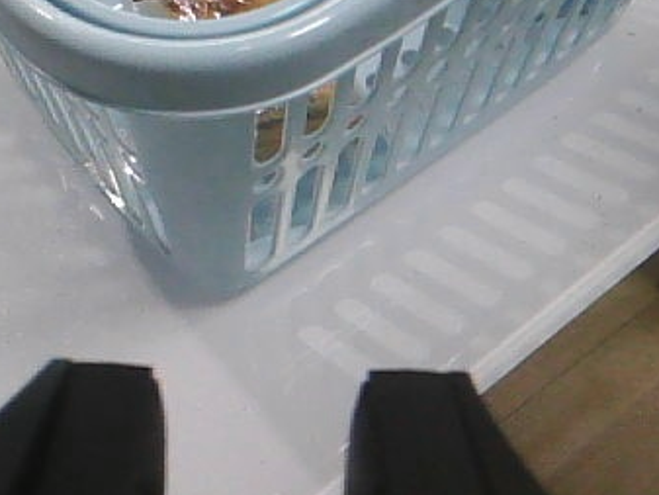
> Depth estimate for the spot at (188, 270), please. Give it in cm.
around 37.4 cm
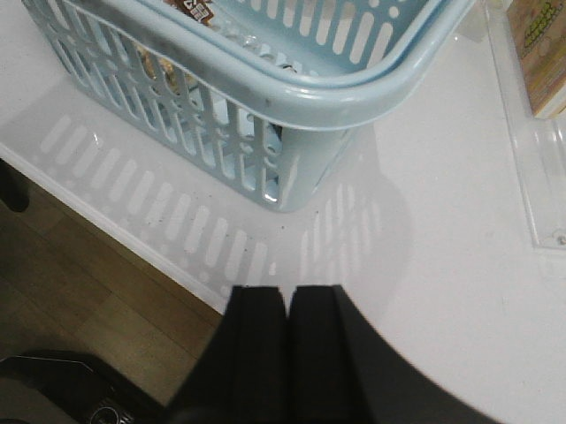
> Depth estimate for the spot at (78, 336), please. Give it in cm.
around 106.5 cm
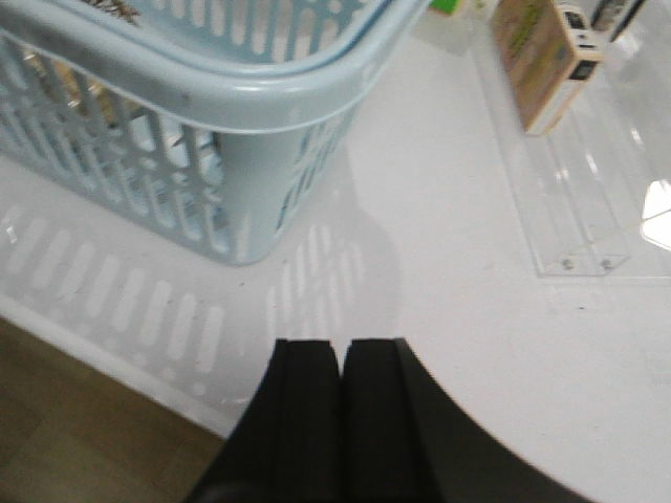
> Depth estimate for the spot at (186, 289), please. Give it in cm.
around 33.5 cm
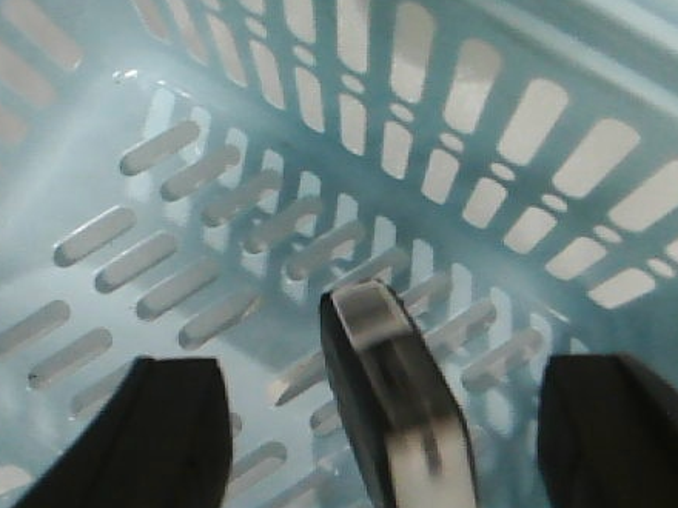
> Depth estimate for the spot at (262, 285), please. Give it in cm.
around 32.5 cm
